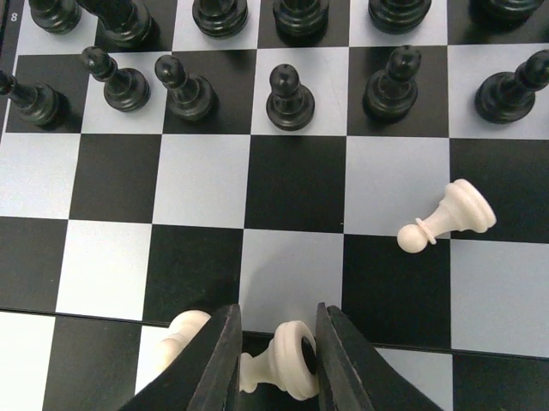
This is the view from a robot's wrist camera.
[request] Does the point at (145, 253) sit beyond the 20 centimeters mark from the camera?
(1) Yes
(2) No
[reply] (2) No
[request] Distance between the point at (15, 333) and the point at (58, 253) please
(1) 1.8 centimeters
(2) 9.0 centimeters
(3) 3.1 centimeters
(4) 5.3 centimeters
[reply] (3) 3.1 centimeters
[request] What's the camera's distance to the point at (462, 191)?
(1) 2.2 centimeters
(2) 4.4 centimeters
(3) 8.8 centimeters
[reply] (3) 8.8 centimeters
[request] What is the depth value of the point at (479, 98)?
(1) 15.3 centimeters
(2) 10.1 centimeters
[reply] (2) 10.1 centimeters
